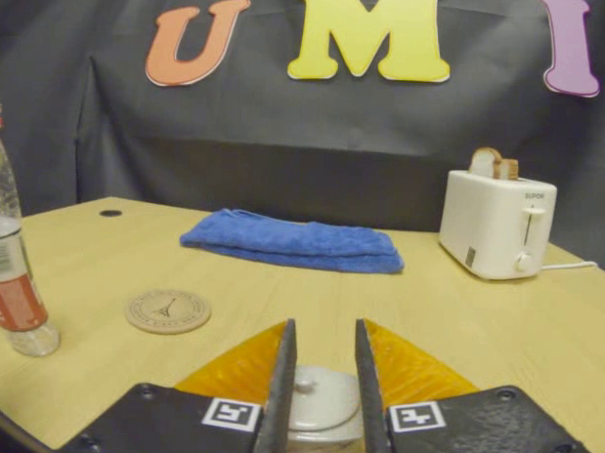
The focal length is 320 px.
From the lens, the folded blue towel at <292, 239> is about 489 millimetres away.
The distance from the camera to the white toaster at <498, 224> is 373 millimetres.
The camera sees the point at <541, 144> at a depth of 479 millimetres.
